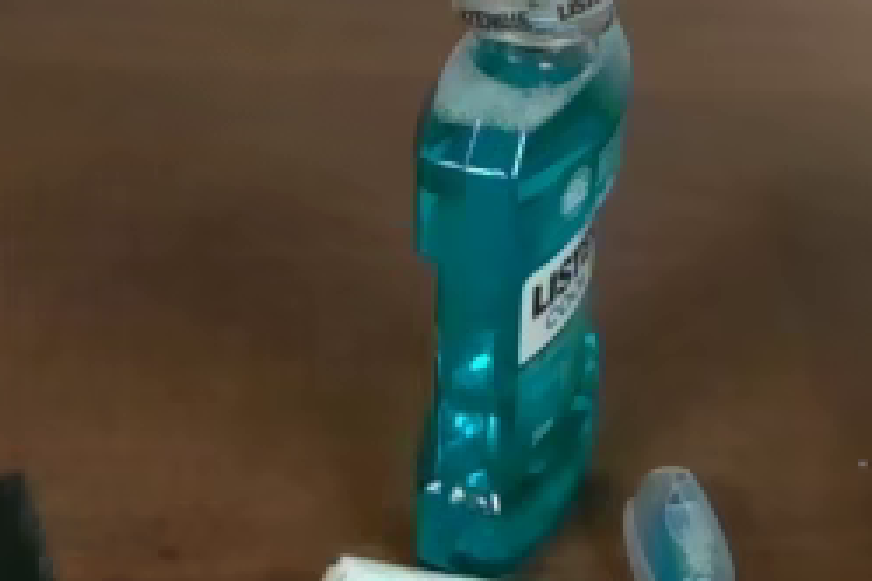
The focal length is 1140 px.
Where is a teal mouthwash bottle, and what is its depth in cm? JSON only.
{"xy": [530, 89], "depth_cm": 22.4}
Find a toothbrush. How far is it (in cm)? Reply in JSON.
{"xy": [670, 530], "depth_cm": 27.7}
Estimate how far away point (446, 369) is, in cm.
25.2
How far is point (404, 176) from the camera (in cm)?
42.9
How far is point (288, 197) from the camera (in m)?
0.411
